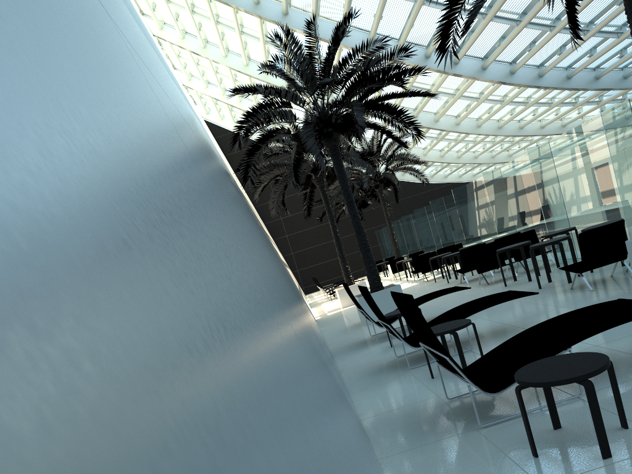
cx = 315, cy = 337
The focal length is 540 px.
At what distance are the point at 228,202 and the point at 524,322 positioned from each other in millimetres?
4824

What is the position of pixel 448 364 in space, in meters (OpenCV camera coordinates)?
(1.12, 0.23, 4.55)

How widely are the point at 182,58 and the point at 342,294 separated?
1618 centimetres

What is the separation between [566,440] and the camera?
11.5 ft

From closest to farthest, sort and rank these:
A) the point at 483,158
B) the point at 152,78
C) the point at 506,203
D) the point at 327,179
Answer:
1. the point at 152,78
2. the point at 506,203
3. the point at 327,179
4. the point at 483,158

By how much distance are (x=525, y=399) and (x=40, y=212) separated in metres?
4.50

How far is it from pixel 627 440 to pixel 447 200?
1760 centimetres

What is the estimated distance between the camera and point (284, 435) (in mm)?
1037

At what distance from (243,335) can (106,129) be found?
50 cm

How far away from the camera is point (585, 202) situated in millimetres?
11038

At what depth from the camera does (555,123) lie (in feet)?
78.5

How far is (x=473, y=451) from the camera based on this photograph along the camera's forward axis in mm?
3788

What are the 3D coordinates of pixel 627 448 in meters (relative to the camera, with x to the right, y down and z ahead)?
(1.84, 0.65, 3.17)

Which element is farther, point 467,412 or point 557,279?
point 557,279

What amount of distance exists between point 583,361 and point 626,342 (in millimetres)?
2203

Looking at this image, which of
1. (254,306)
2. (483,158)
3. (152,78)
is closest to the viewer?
(254,306)

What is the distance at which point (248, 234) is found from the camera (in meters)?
4.39

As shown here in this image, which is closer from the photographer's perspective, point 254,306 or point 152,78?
point 254,306

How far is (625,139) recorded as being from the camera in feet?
29.3

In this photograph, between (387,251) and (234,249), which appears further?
(387,251)

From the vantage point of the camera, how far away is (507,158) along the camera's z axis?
30.0 metres

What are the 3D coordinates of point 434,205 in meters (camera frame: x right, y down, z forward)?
(4.43, -4.94, 20.16)

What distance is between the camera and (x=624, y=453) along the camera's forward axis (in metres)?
3.12
